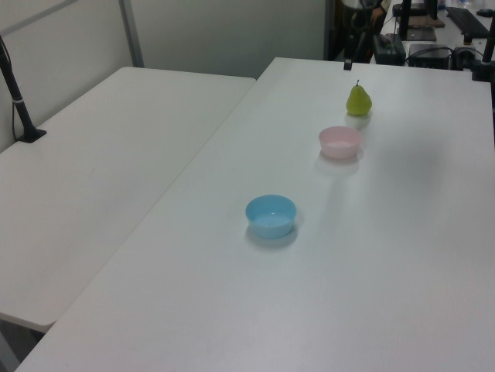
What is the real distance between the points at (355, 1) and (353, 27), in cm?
6.8
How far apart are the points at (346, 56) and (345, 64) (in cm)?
4.3
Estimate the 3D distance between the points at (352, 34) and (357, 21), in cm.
3.7
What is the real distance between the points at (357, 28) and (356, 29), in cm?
0.4
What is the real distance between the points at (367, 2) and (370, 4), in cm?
0.9
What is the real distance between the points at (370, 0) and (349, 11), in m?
0.143
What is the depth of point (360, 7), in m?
1.213
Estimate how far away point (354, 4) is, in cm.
120.0
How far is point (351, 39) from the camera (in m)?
1.233
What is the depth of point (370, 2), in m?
1.192
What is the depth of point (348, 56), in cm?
126.0
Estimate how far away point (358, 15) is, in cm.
122.0
